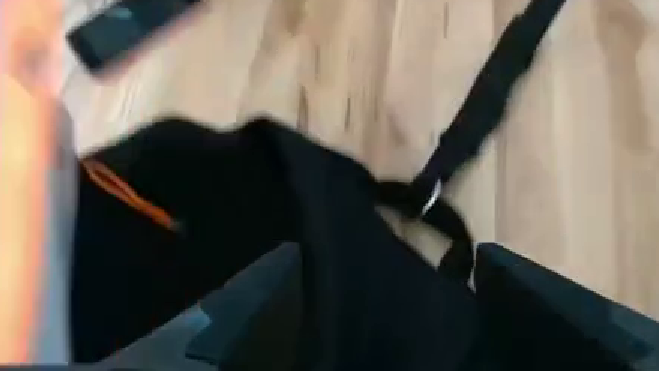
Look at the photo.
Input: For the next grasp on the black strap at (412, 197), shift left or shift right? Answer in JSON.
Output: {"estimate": "right"}
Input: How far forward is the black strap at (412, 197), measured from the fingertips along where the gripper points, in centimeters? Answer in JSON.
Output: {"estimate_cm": 23.7}
